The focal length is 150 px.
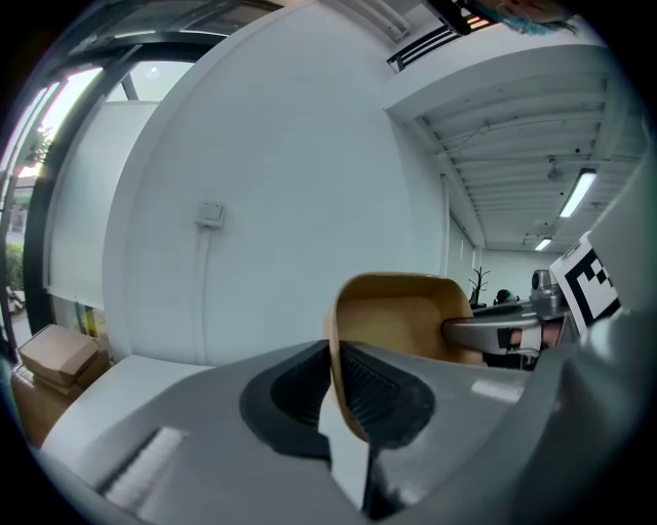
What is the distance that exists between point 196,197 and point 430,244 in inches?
61.62

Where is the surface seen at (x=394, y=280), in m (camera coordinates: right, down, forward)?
(0.060, 0.015, 0.138)

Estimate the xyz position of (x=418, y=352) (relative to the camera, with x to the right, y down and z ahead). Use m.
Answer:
(0.098, 0.098, 0.145)

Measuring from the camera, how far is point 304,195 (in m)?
0.571

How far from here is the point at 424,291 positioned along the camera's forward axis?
155mm

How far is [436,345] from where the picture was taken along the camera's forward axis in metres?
0.149

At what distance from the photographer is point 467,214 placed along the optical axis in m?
2.066

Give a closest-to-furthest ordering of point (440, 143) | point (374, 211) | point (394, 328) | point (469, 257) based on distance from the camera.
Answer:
point (394, 328)
point (374, 211)
point (440, 143)
point (469, 257)

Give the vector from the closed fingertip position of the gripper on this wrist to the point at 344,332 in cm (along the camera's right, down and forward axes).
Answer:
(0.5, 0.9, 2.3)

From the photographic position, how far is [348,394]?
87 millimetres

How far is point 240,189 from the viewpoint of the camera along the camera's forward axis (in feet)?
1.459

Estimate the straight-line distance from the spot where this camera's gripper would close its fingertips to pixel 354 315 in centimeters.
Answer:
3.4

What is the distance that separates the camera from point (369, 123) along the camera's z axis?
754 mm

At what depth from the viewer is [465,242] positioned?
2.643 m

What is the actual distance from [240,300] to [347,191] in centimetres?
64.2

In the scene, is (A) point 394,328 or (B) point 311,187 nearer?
(A) point 394,328

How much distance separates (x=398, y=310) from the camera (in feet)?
0.500

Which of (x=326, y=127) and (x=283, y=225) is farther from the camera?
(x=326, y=127)

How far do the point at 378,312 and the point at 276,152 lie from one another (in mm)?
640

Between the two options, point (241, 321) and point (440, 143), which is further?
point (440, 143)

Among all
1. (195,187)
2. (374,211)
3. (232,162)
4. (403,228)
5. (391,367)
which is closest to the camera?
(391,367)

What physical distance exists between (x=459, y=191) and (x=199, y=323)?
272.6 cm

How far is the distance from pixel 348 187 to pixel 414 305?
67.5 centimetres

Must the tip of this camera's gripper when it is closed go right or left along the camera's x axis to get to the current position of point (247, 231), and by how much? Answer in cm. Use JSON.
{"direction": "left", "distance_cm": 28.2}

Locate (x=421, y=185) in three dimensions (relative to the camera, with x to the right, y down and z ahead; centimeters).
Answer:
(77.1, -67.6, 112.0)

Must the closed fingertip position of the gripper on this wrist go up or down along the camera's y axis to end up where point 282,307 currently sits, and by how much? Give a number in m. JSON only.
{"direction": "down", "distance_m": 0.106}

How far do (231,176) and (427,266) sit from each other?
1.436 meters
